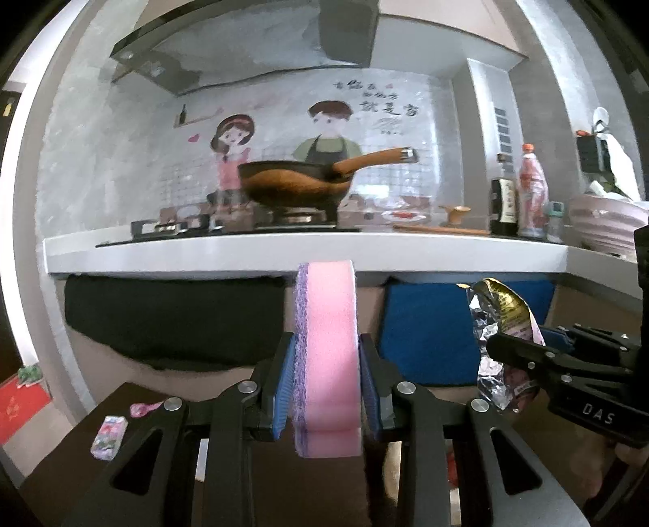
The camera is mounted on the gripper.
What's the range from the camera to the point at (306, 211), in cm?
59.7
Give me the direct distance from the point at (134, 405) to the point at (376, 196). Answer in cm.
98.2
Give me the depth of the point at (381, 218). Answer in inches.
35.1
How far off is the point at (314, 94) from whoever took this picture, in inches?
31.8
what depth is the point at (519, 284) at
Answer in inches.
14.1
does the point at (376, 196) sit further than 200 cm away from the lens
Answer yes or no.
no
